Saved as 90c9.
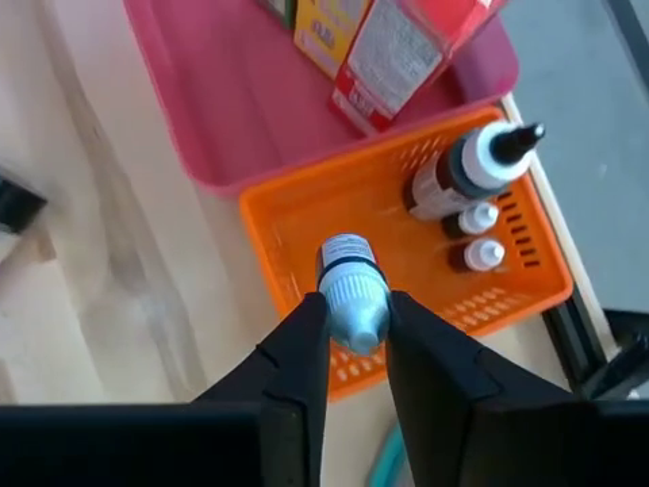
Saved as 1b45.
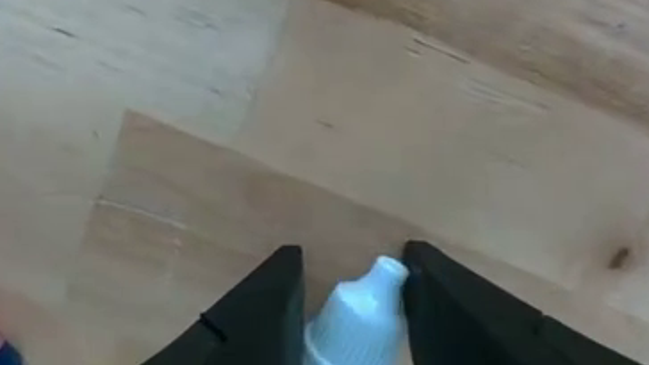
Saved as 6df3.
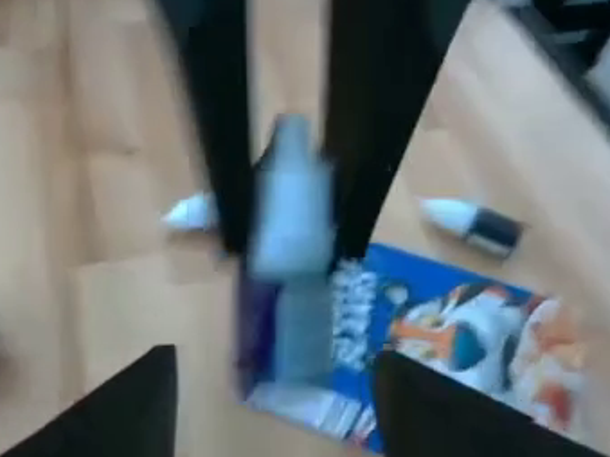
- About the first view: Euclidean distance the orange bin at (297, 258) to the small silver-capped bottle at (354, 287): 0.17 m
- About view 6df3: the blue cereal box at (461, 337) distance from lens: 0.23 m
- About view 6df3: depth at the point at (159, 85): 0.36 m
